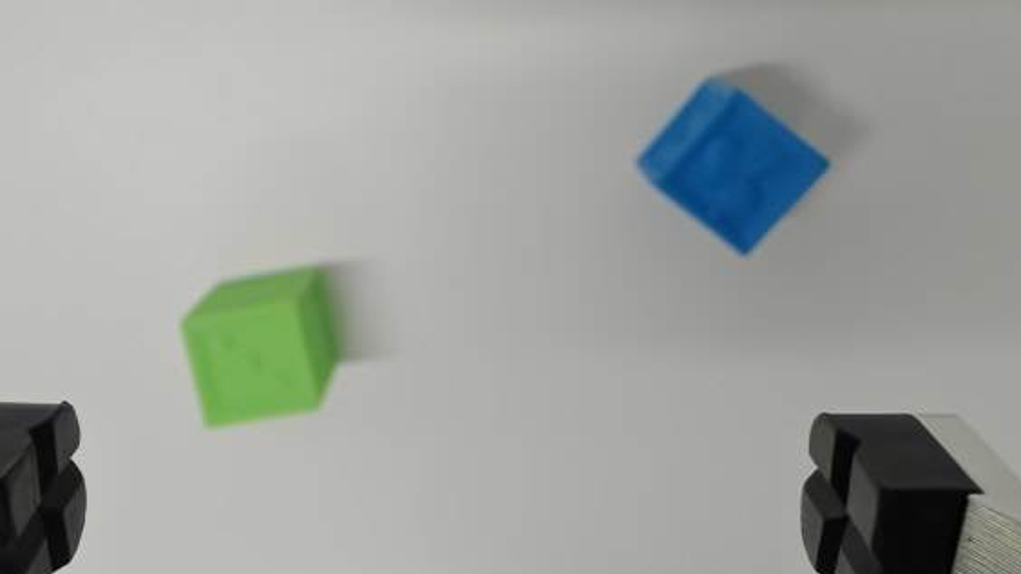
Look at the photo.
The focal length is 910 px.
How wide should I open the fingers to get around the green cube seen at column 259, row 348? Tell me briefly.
Around 7.8 cm across.
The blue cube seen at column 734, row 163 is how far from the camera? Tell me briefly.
39.9 cm from the camera.
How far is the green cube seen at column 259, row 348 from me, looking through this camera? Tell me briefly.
42.3 cm from the camera.
